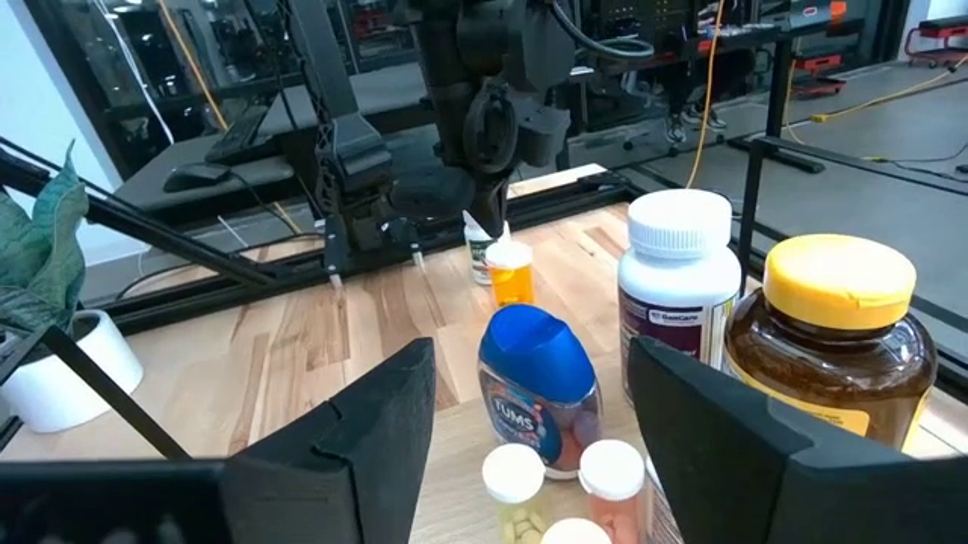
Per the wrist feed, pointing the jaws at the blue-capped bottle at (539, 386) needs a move down.
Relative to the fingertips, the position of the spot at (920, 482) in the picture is lower.
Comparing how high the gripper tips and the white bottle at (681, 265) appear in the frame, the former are lower.
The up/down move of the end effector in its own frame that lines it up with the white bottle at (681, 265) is 25 mm down.
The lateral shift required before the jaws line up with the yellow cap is 108 mm right.
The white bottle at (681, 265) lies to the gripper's right.
